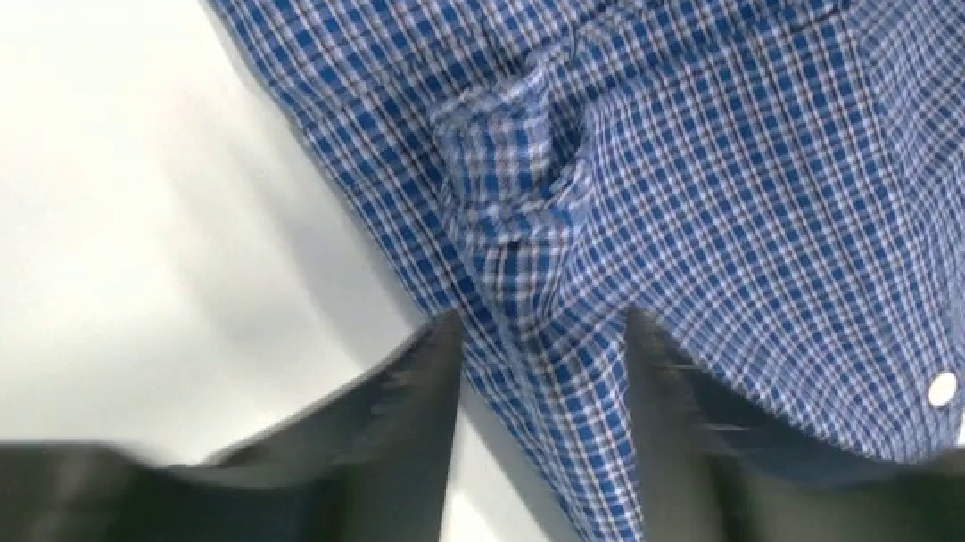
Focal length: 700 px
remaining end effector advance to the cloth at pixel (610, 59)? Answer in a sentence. The forward offset of the cloth at pixel (610, 59) from the gripper's fingertips along the gripper's pointing direction is 7.2 cm.
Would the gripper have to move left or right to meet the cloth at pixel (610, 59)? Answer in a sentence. In this image, the cloth at pixel (610, 59) sits on the gripper's right.
